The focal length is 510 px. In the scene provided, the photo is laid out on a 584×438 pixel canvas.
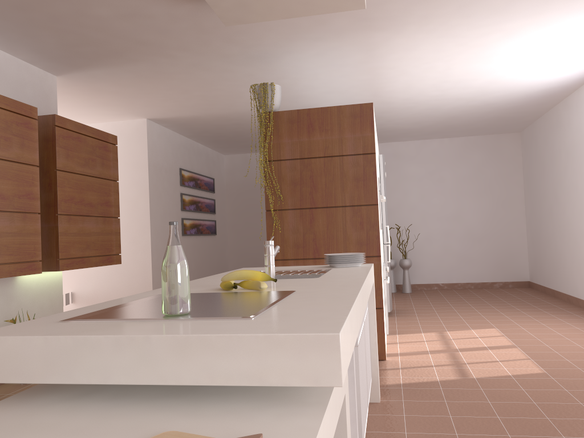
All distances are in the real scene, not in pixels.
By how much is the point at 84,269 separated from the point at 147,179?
1383mm

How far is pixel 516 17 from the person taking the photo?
3668 millimetres

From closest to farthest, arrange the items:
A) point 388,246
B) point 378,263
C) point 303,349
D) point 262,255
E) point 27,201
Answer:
point 303,349 < point 27,201 < point 378,263 < point 388,246 < point 262,255

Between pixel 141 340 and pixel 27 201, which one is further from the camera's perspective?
pixel 27 201

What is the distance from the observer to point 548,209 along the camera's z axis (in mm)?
6964

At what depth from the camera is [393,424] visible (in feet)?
8.51

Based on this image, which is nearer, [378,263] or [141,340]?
[141,340]

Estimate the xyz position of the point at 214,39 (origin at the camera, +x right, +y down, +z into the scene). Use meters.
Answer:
(-0.59, -1.36, 3.82)

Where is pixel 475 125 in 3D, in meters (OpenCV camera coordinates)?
(2.72, -1.38, 7.48)

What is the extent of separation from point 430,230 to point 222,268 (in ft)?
11.7

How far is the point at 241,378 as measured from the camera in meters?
0.98

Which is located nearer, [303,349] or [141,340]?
[303,349]

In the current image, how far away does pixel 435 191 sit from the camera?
8407 millimetres

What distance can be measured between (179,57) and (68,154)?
119cm

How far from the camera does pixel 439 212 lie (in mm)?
8384

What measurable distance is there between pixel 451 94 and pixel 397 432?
166 inches

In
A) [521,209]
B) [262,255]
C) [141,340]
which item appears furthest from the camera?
[262,255]

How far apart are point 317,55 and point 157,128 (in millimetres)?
2919

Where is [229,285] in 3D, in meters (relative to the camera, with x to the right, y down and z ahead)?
(-0.22, 0.24, 1.79)

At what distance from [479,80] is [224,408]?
5007 millimetres

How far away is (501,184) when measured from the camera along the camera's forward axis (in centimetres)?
821

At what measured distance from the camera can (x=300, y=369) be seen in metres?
0.96

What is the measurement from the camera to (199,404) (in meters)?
1.05
